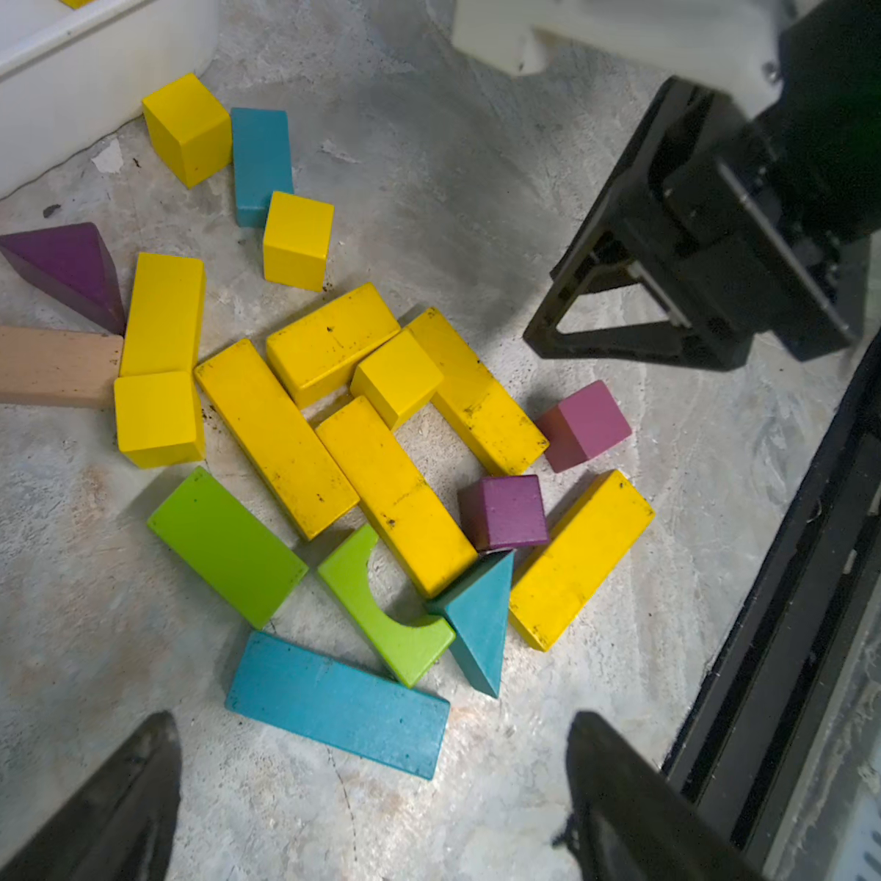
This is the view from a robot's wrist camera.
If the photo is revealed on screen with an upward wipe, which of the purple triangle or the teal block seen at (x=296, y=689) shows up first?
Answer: the teal block
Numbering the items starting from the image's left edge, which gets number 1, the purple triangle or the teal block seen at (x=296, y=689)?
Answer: the purple triangle
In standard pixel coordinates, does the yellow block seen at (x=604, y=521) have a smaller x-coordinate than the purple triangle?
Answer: no
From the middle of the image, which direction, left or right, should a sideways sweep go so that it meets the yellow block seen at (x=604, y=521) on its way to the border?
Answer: right
